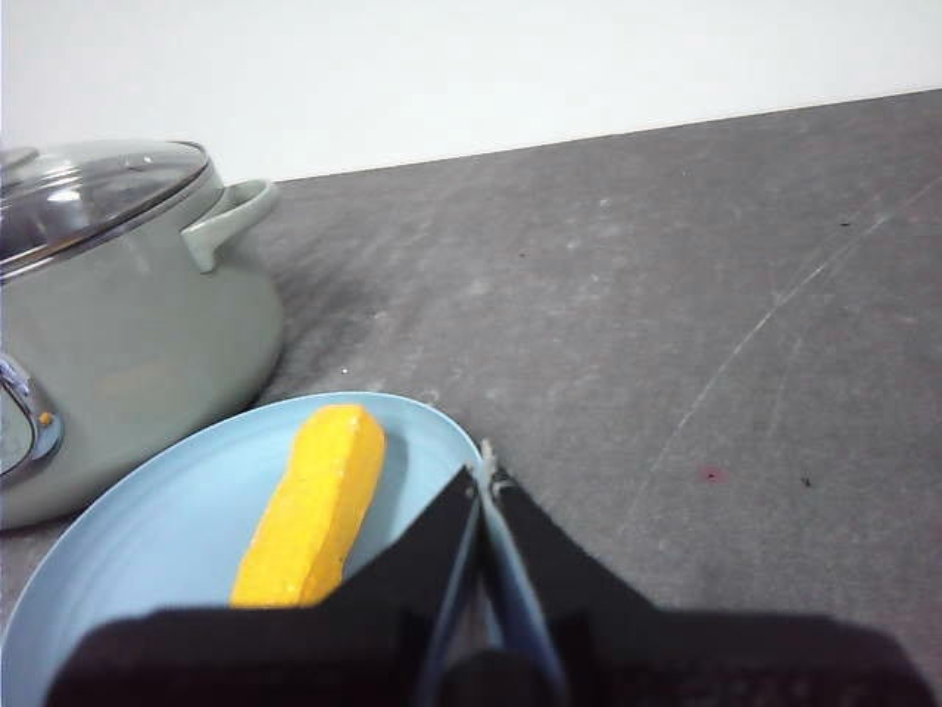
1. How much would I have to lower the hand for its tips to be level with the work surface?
125 millimetres
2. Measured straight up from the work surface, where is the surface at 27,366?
99 millimetres
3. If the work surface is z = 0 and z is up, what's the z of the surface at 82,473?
39 millimetres
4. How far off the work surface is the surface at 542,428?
0 millimetres
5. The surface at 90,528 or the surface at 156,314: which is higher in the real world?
The surface at 156,314
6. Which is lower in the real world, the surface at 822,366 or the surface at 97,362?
The surface at 822,366
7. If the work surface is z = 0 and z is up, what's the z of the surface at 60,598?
19 millimetres
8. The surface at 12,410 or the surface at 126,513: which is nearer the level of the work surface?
The surface at 126,513
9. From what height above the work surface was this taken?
216 millimetres
